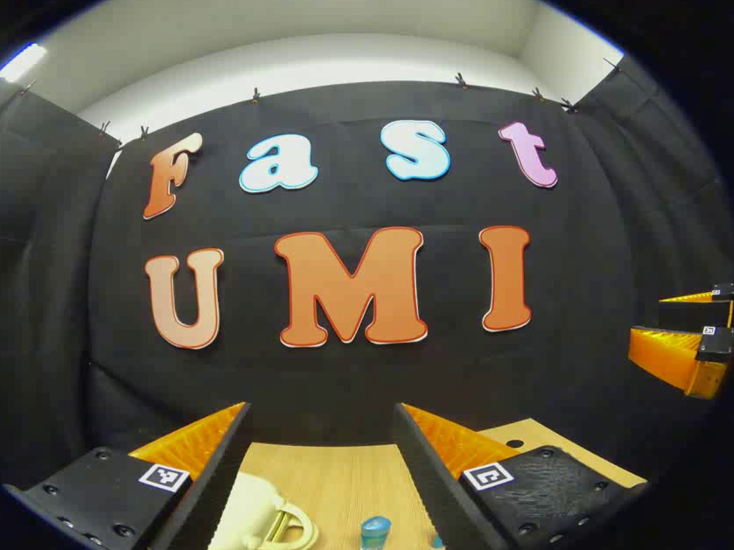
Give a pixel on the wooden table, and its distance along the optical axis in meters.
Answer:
[332, 482], 0.532 meters

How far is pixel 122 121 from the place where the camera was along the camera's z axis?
34.09 inches

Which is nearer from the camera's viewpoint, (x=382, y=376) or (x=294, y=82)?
(x=382, y=376)

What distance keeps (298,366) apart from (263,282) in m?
0.29

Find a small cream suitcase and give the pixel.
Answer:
(254, 522)

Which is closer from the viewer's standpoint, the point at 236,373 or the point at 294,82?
the point at 236,373

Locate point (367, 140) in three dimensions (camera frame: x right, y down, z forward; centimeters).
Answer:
(1.9, -48.6, 79.9)

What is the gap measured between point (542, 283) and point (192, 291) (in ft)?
3.54

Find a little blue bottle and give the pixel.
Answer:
[375, 534]

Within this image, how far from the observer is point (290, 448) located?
2.359 feet

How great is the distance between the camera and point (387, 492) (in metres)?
0.48

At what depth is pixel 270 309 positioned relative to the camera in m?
0.73

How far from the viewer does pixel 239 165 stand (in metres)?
0.79

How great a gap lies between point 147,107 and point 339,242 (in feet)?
4.74

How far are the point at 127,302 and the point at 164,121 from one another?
1.00 meters

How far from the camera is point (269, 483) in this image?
1.664 ft

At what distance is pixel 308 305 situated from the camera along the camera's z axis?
0.73 m

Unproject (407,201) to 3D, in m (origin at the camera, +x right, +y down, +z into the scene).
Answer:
(0.122, -0.241, 0.784)

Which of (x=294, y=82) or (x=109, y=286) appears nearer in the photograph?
(x=109, y=286)

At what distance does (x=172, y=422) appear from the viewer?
2.252 ft
